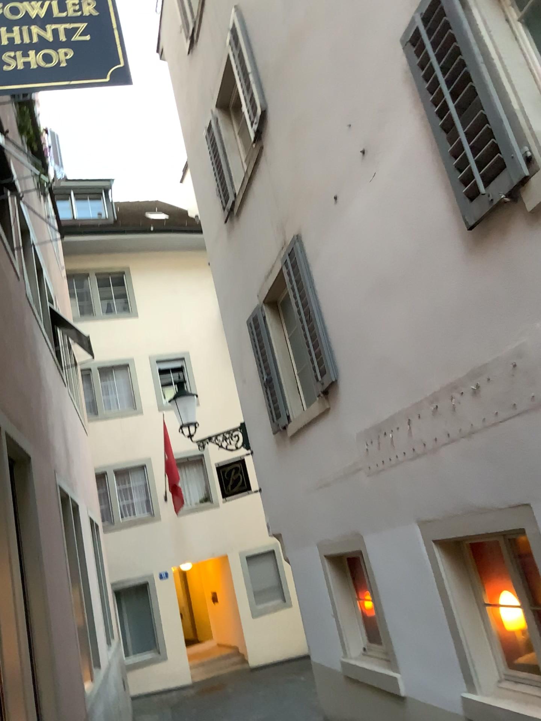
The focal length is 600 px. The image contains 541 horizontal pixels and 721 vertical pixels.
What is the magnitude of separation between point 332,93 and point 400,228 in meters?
1.51

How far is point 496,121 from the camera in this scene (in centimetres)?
308

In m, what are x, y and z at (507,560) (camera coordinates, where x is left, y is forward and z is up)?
(-1.54, 3.88, -1.34)

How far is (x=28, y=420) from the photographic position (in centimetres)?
465

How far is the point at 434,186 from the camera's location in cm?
376

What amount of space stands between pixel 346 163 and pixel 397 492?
8.74ft

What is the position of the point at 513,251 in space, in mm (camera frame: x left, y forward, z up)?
(-1285, 3170, 539)

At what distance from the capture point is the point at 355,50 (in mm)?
4461

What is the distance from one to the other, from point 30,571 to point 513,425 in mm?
3315

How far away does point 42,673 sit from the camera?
4320mm

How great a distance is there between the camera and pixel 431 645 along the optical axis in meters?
4.55

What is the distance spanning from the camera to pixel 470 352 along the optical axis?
3.66 m

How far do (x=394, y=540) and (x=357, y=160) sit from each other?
303 centimetres

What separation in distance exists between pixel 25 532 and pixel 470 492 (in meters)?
2.97

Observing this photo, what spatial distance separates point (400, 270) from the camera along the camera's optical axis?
4281mm

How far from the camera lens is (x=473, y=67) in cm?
320

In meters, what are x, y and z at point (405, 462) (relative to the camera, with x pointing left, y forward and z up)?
(-1.04, 4.56, -0.83)
